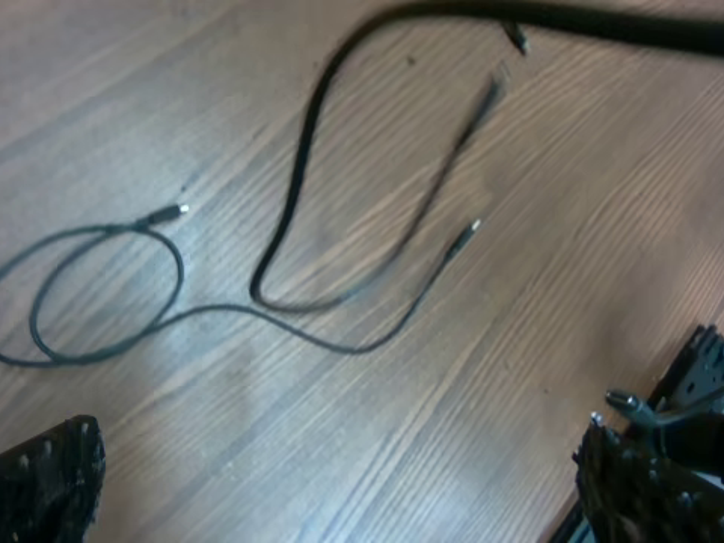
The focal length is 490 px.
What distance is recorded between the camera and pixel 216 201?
41.1cm

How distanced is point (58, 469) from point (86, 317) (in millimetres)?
326

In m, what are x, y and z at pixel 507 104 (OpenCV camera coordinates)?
(0.159, -0.183, 0.542)

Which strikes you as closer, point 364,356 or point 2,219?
point 2,219

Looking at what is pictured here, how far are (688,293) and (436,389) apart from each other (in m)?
0.373

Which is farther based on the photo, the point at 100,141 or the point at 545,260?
the point at 545,260

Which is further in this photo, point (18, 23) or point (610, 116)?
point (610, 116)

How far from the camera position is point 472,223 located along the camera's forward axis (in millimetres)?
504

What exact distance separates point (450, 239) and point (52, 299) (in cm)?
35.0

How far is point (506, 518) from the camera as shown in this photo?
1.562ft

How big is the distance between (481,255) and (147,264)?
0.317 metres

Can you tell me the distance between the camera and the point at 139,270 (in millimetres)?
381

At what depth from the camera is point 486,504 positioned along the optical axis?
0.470m

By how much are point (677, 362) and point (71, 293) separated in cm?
63.6

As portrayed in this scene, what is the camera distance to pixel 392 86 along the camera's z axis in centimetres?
49.0

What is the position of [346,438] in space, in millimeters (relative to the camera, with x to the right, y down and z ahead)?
(-14, 146, 427)

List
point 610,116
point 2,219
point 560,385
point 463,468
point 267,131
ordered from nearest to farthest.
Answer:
point 2,219, point 267,131, point 463,468, point 560,385, point 610,116

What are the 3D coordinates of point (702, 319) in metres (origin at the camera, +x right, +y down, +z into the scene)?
(0.421, 0.059, 0.614)

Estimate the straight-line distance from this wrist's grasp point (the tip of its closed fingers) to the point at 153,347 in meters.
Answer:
0.326

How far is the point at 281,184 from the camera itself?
434 mm

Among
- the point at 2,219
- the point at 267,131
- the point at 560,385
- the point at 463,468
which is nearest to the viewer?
the point at 2,219

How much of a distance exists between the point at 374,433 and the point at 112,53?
39.1 centimetres

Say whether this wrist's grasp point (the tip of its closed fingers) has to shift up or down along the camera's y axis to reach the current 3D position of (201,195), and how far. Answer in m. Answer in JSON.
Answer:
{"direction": "up", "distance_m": 0.098}

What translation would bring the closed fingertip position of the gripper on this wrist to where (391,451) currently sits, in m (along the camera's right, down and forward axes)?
(0.030, 0.128, 0.346)

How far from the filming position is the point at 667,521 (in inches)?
2.83

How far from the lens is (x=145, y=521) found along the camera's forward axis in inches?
14.20

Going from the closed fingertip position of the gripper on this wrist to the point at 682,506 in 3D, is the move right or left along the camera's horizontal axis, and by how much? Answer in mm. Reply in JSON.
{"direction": "right", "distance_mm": 48}
